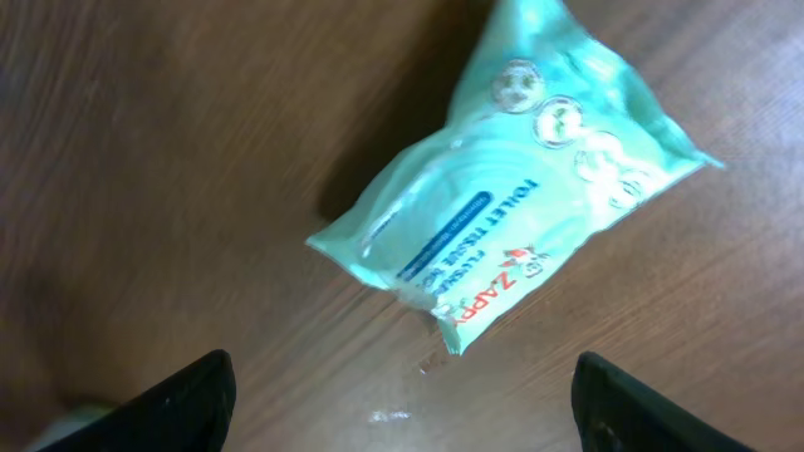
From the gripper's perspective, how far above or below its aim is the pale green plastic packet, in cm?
up by 4.6
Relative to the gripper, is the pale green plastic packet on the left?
no
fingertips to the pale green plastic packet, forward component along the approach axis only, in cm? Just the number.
3.0
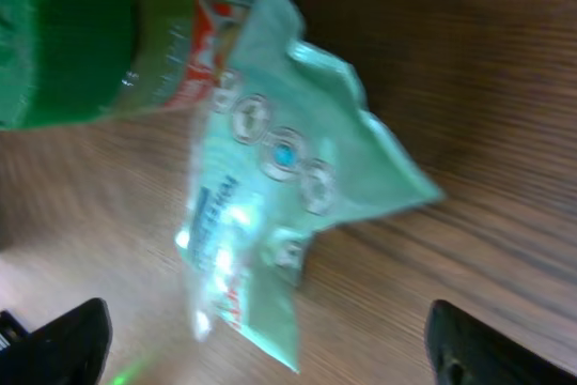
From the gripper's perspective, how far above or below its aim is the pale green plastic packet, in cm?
up by 3.8
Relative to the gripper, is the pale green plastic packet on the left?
no
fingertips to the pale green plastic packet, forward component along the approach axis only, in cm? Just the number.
1.4
